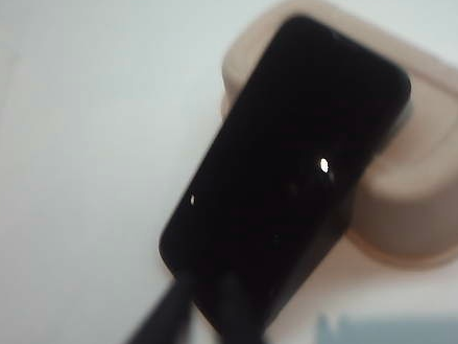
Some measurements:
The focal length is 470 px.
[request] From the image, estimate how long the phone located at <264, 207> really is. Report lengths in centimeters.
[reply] 16.1
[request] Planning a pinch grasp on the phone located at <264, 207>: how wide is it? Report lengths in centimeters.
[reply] 8.4
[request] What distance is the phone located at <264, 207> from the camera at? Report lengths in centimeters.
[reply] 23.8
